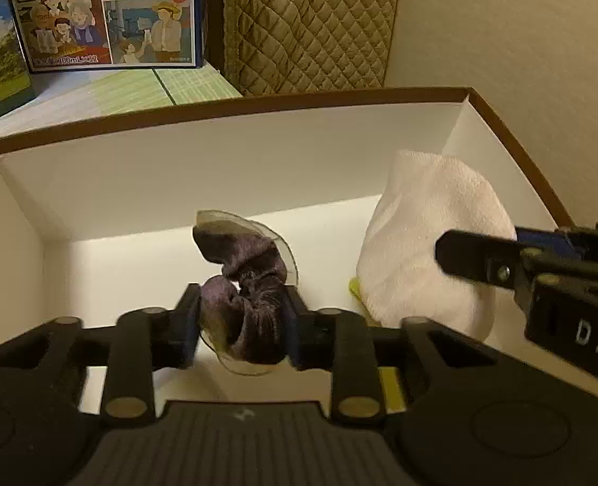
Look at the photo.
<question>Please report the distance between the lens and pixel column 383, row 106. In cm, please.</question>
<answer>25.7 centimetres or so.</answer>
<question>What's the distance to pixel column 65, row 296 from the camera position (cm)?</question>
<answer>Pixel column 65, row 296 sits about 25.5 centimetres away.</answer>
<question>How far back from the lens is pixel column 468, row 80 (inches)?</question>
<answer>About 26.4 inches.</answer>
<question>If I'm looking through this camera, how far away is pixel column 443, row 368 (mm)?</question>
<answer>The depth is 76 millimetres.</answer>
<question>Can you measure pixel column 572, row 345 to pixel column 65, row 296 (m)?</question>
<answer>Somewhere around 0.296 metres.</answer>
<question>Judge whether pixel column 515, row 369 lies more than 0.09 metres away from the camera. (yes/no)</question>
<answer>no</answer>
